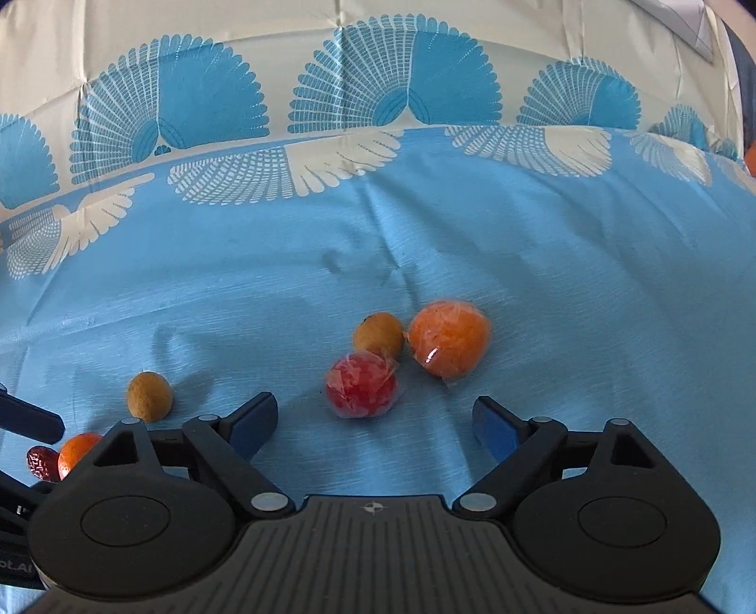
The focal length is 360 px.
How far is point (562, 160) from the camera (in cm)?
32.3
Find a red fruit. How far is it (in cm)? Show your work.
Position in the image: (360, 384)
Opposite edges: (325, 385), (397, 383)
Size in the image = √((397 − 325)² + (385 − 383)²) = 72 px
Physical size ≈ 3.0 cm
Distance = focal length × physical size ÷ size in the image = 360 × 3.0 ÷ 72 = 15.0 cm
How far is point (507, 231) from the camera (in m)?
0.234
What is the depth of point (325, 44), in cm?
29.7
